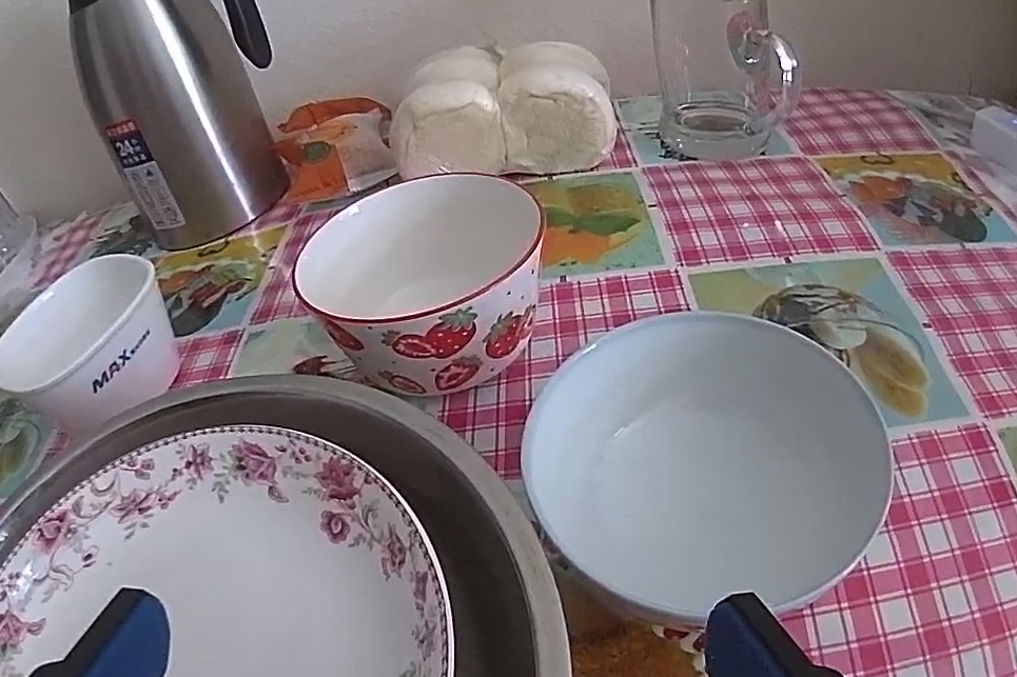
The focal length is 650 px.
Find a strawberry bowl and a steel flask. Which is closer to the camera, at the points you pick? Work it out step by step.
Strawberry bowl: at (419, 284), depth: about 33.3 cm
Steel flask: at (172, 84), depth: about 39.4 cm
Compare the depths: 33.3 < 39.4
Closer to the camera: strawberry bowl
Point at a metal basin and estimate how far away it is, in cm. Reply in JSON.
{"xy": [503, 611], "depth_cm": 15.8}
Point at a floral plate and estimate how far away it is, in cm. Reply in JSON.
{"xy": [251, 642], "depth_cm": 19.9}
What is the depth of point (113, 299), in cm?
36.8
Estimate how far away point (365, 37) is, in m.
0.502
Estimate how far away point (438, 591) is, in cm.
16.3
